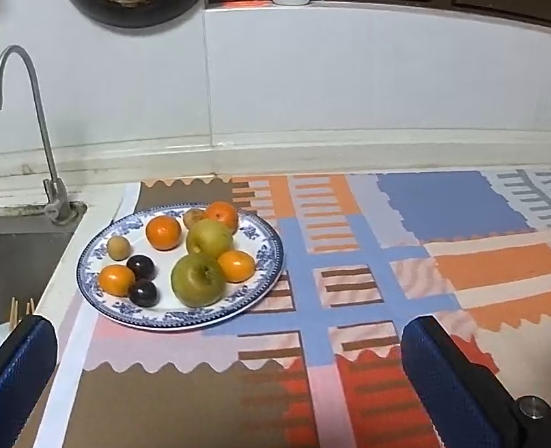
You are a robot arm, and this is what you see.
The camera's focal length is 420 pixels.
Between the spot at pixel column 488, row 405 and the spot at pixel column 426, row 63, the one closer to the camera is the spot at pixel column 488, row 405.
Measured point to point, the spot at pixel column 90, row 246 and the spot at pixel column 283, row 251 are 21.7 centimetres apart.
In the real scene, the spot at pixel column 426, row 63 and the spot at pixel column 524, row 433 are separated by 62.1 centimetres, point to point.
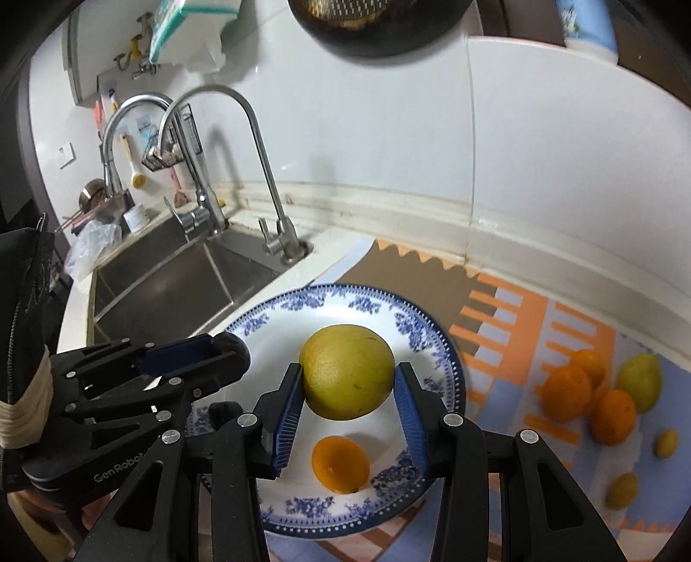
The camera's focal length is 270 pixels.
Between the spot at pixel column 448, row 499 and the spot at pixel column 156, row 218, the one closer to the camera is the spot at pixel column 448, row 499.
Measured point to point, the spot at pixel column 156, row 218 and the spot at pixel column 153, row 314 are 51.4 centimetres apart.
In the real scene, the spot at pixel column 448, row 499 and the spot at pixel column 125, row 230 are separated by 110.9 centimetres, point to point.
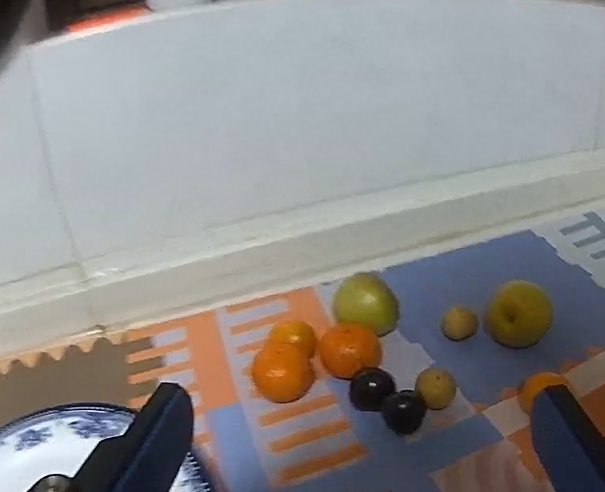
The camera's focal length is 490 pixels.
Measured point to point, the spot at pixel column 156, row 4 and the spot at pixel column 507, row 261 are 38.2 centimetres apart.
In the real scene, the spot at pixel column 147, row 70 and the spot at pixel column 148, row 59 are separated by 0.9 centimetres, point to point.
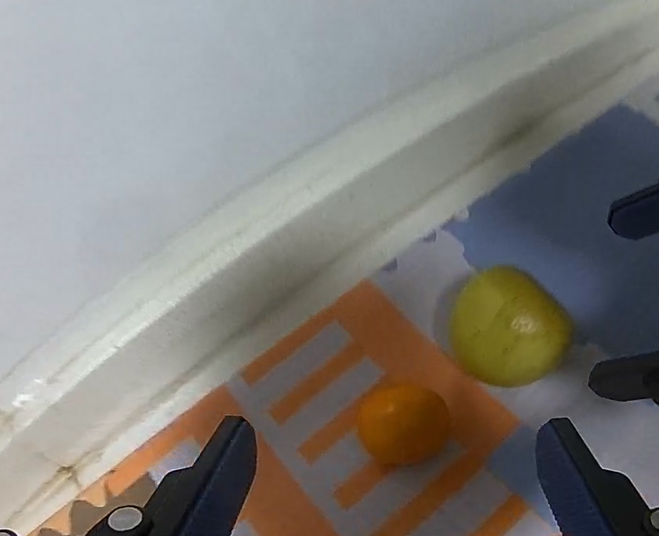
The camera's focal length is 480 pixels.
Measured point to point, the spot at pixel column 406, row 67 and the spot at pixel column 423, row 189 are 7.2 centimetres apart.
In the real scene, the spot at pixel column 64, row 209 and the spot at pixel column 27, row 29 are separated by 7.5 centimetres, point to point.
